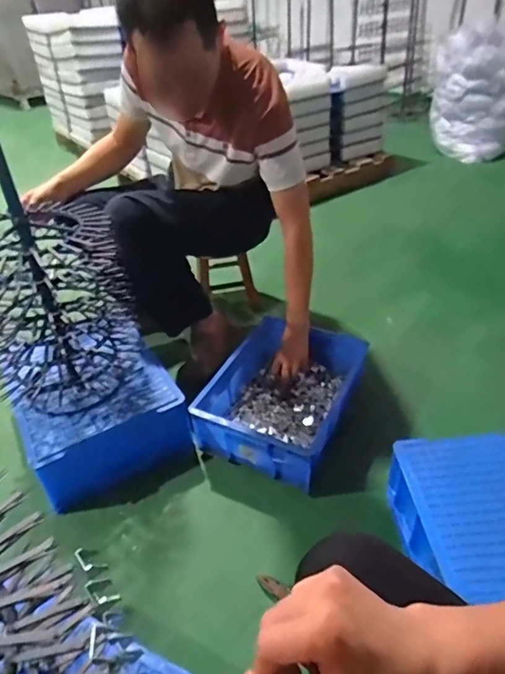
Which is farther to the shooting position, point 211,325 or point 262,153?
point 211,325

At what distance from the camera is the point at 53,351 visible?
0.940 meters

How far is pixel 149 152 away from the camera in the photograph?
2003 millimetres

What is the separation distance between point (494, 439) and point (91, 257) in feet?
2.785

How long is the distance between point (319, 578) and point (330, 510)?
0.709 m

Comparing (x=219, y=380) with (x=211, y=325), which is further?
(x=211, y=325)

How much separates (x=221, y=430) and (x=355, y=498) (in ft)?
1.076

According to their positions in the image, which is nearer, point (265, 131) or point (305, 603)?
point (305, 603)

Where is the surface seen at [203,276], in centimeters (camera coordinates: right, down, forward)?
(-15.3, -18.8, 146.3)

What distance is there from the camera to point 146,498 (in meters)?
1.045

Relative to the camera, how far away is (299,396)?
1.194 meters

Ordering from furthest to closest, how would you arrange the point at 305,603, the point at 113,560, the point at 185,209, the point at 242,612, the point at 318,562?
the point at 185,209 > the point at 113,560 > the point at 242,612 > the point at 318,562 > the point at 305,603

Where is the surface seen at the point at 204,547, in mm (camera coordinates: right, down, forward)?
(-94, 413, 920)

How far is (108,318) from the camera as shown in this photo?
39.25 inches

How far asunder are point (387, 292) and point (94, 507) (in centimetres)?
99.6

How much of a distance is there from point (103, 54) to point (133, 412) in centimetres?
181.3

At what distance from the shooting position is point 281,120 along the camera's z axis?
3.222ft

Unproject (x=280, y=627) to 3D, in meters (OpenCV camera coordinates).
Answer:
(0.018, 0.193, 0.312)

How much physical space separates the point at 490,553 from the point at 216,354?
82.8 centimetres

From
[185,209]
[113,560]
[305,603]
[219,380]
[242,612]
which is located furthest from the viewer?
[185,209]

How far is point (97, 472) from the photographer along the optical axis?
99.7 centimetres

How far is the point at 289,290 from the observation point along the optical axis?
3.783 feet

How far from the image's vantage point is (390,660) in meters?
0.301
